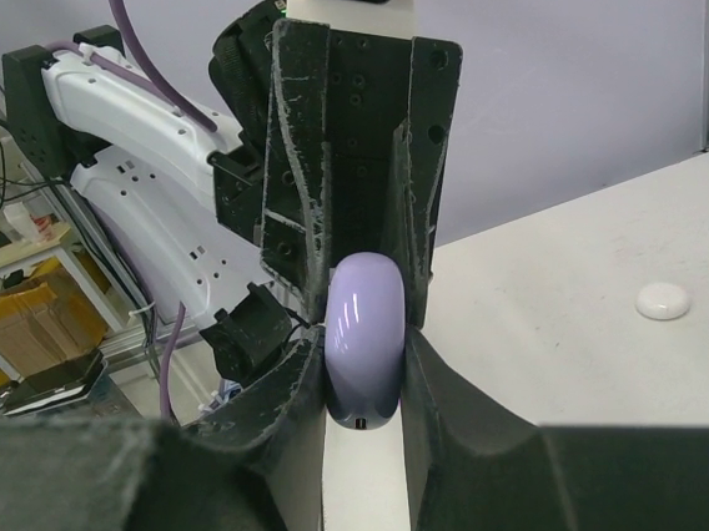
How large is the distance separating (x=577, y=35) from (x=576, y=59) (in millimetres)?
33

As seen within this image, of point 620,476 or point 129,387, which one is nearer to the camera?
point 620,476

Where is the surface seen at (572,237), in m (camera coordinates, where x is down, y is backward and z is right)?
(-0.039, -0.664, 0.302)

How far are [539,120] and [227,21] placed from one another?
489mm

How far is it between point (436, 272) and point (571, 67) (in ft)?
1.244

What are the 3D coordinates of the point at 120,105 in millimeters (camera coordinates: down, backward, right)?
(-121, -372, -176)

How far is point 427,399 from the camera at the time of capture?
88mm

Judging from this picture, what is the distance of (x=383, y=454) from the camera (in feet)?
1.525

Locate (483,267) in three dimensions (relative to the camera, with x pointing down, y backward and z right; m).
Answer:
(0.003, -0.675, 0.181)

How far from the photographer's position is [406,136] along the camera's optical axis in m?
0.188

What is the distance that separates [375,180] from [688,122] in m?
0.823

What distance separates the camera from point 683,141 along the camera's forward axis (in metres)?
0.807

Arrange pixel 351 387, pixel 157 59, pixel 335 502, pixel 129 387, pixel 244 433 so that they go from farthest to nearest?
pixel 129 387 → pixel 157 59 → pixel 335 502 → pixel 351 387 → pixel 244 433

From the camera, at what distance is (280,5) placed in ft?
0.871

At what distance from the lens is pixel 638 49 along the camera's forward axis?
0.731 meters

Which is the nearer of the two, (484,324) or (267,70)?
(267,70)

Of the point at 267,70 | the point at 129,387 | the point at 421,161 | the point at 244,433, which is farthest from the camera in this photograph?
the point at 129,387

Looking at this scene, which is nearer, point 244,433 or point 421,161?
point 244,433

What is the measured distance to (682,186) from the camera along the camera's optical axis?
2.228ft

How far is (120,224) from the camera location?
0.480m

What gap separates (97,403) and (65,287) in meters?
0.213

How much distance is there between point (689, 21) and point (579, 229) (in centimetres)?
37.1

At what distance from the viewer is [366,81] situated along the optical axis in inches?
7.92
